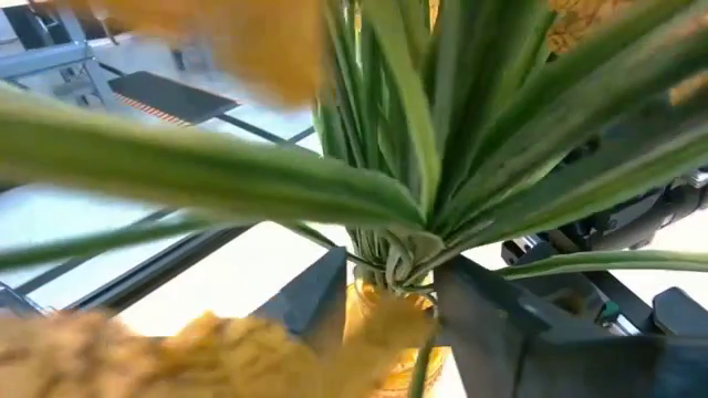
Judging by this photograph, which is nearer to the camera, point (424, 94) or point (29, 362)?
point (29, 362)

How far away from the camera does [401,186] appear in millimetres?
91

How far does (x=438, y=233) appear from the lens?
0.09 m

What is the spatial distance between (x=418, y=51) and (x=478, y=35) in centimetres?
1.3

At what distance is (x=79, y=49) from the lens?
2.34m

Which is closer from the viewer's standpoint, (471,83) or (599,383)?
(599,383)

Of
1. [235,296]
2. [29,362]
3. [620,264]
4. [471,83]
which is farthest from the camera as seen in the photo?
[235,296]

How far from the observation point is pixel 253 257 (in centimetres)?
34.4

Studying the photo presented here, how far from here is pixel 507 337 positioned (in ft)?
0.21

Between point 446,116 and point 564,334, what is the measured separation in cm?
5.3

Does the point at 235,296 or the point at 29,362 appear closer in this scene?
the point at 29,362

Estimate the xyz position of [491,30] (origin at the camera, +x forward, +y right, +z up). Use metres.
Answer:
(0.076, 0.029, 0.037)

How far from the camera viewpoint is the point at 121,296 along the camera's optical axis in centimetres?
29.7

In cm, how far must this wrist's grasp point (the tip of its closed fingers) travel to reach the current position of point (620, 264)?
8.1

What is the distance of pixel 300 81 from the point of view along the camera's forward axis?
0.248ft

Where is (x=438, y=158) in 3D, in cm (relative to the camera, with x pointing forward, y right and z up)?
(9.0, 2.0, 1.1)

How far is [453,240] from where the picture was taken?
0.10 meters

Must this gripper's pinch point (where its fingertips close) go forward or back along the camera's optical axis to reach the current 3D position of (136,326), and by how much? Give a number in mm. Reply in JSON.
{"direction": "forward", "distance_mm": 179}

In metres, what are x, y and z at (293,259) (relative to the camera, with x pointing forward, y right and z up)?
(0.340, -0.061, -0.054)

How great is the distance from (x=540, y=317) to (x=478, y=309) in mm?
14

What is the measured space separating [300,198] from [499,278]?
4.8 centimetres

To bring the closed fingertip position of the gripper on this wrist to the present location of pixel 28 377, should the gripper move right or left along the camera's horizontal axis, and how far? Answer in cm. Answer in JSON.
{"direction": "left", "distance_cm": 4.4}

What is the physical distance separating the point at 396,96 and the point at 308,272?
48mm

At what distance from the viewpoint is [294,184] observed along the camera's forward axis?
7.1 cm

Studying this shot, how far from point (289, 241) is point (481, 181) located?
28.9 centimetres

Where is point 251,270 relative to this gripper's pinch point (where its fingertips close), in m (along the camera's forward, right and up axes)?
(0.222, -0.108, -0.044)

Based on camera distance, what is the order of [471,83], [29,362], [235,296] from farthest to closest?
[235,296] → [471,83] → [29,362]
